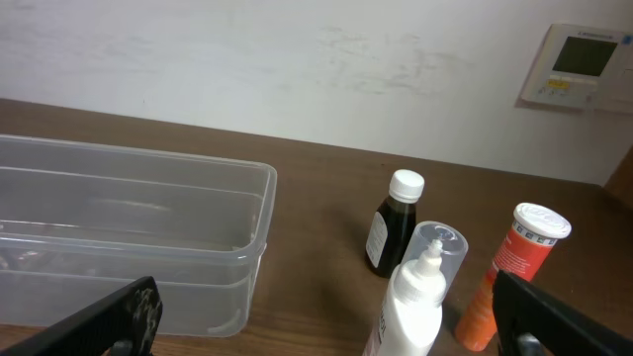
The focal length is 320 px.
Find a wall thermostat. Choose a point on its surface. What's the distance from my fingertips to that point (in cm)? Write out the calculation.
Where the fingertips would meet: pixel (312, 294), depth ≈ 9.5 cm
Wall thermostat: pixel (581, 74), depth ≈ 52.1 cm
Forward = object depth - fingertip depth = 52.1 - 9.5 = 42.6 cm
Right of the fingertips ≈ 43.9 cm
Down from the fingertips ≈ -20.3 cm
Distance = √(forward² + right² + down²) = √(42.6² + 43.9² + (-20.3)²) = 64.5 cm
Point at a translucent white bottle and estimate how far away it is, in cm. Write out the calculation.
Pixel: (406, 330)
Opposite edges: (389, 284), (440, 303)
Span in pixels = √((440 - 389)² + (303 - 284)²) = 54 px
Real span ≈ 2.9 cm
Distance = focal length · real span / span in pixels = 320 · 2.9 / 54 = 17.2 cm
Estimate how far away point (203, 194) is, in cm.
32.2
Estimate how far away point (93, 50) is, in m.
0.574
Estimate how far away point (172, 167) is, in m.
0.309
